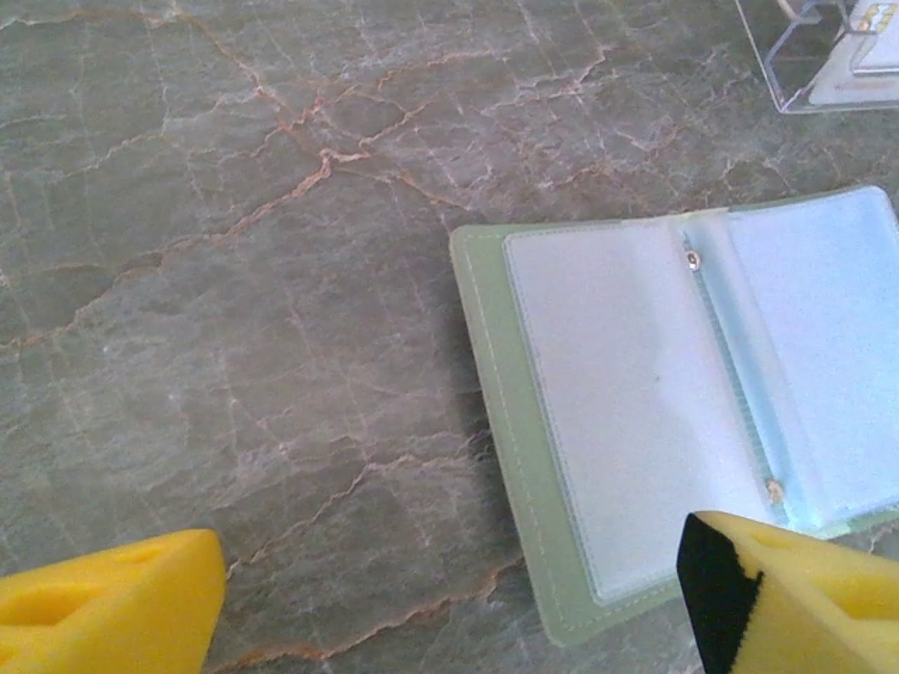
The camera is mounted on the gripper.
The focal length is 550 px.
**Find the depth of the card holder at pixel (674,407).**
15.1 cm or so.

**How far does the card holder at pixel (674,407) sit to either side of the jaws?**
Roughly 6.2 cm to the right.

